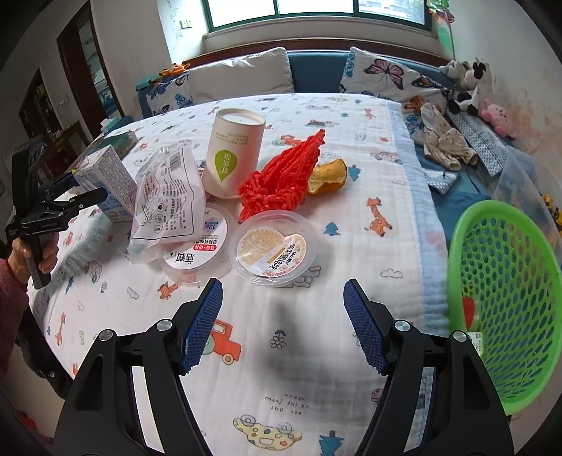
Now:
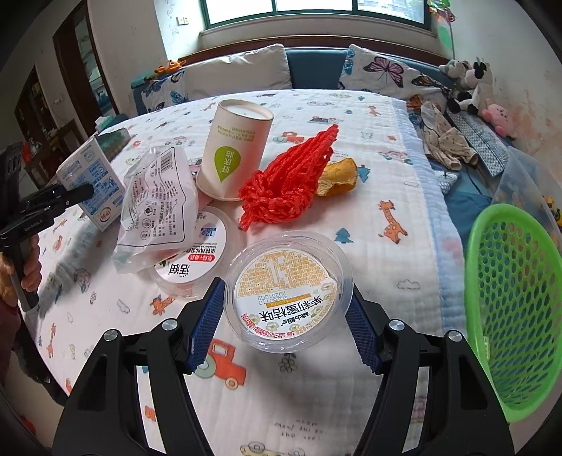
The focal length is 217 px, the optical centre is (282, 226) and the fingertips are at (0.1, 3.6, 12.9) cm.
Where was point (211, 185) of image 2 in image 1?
[217, 184]
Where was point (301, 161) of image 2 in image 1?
[292, 163]
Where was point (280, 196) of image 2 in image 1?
[274, 193]
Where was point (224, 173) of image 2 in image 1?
[223, 174]
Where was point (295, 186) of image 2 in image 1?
[288, 185]
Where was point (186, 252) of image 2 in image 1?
[193, 243]
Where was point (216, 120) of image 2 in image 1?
[215, 126]
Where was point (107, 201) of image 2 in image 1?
[120, 199]
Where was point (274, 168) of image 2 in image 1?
[269, 169]
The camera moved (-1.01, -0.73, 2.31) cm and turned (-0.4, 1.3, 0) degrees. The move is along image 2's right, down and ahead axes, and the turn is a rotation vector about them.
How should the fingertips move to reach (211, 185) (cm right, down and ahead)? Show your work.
Same point in image 1: (217, 184)
Lens distortion: small
Corrected for the turn = (217, 184) rotated by (0.4, -1.3, 0) degrees = (212, 182)
Disparity in y = 182 - 185 = -3 px, too small to triangulate
Depth ≈ 19.5 cm
Right of the camera ≈ -6.7 cm
Down from the camera ≈ -3.9 cm
From the fingertips = (right, down, depth) - fingertips = (-6.7, -3.9, 19.5) - (0.1, 3.6, 12.9) = (-6.8, -7.5, 6.6) cm
Between the fingers? no
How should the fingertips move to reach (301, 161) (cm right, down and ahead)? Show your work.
Same point in image 1: (292, 163)
Lens distortion: small
Corrected for the turn = (292, 163) rotated by (0.4, -1.3, 0) degrees = (287, 161)
Disparity in x = 287 - 301 = -14 px
Pixels from centre = 287 - 282 = 5 px
Depth = (focal length · move right - pixels from centre · move ahead) / disparity = (217 · (-1.01) - 5 · 2.31) / (-14) = (-219.17 - 11.55) / (-14) = -230.72 / (-14) = 16.5 cm
Right of the camera ≈ 1.5 cm
Down from the camera ≈ -5.1 cm
From the fingertips = (right, down, depth) - fingertips = (1.5, -5.1, 16.5) - (0.1, 3.6, 12.9) = (1.4, -8.7, 3.6) cm
Between the fingers? no
